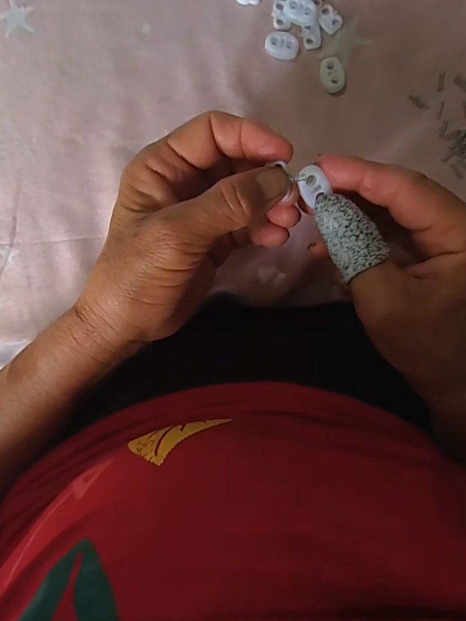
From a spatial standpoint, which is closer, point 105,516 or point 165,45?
point 105,516

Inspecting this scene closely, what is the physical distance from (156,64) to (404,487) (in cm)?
29.3

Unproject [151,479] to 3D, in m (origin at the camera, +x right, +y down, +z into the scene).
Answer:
(-0.032, 0.067, 0.150)

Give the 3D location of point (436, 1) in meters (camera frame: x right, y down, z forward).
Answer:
(0.139, -0.211, 0.254)

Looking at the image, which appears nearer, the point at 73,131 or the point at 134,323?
the point at 134,323

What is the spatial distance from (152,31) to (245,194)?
0.176 metres

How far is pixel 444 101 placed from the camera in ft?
0.836

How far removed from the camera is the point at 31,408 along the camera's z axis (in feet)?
0.693

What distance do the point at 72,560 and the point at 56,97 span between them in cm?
26.8

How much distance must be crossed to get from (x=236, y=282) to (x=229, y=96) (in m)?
0.126

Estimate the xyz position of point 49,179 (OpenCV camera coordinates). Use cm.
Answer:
(-12.3, -8.8, 26.0)

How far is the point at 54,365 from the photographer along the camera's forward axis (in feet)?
0.660

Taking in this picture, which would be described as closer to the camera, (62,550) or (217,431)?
(62,550)

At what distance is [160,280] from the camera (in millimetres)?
174

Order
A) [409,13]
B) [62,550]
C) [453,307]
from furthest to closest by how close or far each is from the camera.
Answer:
[409,13]
[453,307]
[62,550]

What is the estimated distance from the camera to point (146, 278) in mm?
174

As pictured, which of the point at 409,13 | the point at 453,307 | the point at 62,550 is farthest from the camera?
the point at 409,13

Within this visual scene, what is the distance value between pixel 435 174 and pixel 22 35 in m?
0.294

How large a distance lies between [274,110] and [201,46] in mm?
65

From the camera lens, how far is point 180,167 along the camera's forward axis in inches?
7.33

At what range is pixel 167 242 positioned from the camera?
167 millimetres

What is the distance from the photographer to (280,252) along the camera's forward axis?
0.849 feet

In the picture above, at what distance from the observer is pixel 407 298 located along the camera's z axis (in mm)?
170
